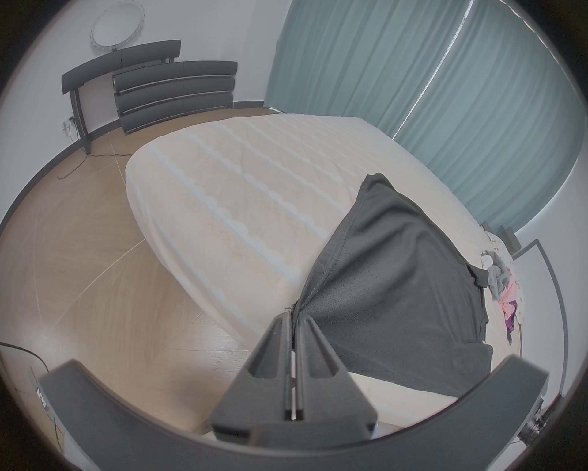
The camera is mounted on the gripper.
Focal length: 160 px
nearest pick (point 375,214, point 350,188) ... point 375,214
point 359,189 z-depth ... 0.30 metres
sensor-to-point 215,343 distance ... 0.43 metres
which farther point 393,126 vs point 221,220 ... point 393,126
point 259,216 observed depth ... 0.21 metres
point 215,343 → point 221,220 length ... 0.47 metres
